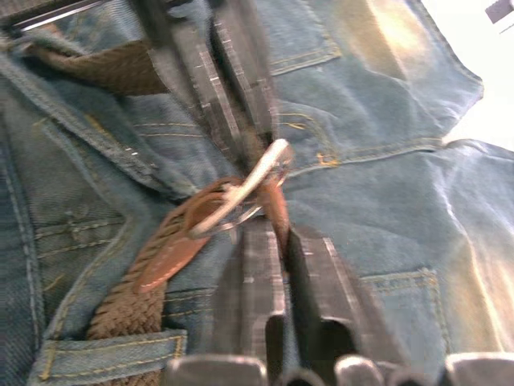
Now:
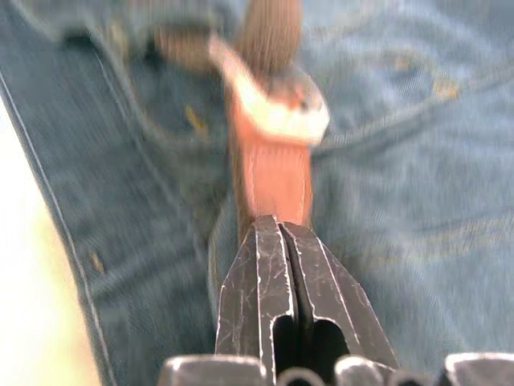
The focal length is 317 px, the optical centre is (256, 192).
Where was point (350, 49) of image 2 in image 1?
hidden
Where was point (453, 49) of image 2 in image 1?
[346, 126]
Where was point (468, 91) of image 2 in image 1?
[344, 166]
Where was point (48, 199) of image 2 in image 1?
out of view
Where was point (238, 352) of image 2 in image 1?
on the gripper
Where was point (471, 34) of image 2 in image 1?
[364, 118]
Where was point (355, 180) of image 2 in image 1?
hidden
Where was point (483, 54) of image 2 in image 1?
[367, 138]
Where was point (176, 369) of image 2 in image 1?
on the gripper
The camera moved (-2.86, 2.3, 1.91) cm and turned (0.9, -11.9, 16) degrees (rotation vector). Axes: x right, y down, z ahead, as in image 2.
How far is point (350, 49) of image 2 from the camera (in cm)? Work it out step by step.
Match in image 1: hidden, so can't triangulate
Depth by eye ~ 18.7 cm
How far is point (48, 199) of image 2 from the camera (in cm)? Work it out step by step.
Match in image 1: out of view, so can't triangulate
Depth by eye ~ 12.0 cm
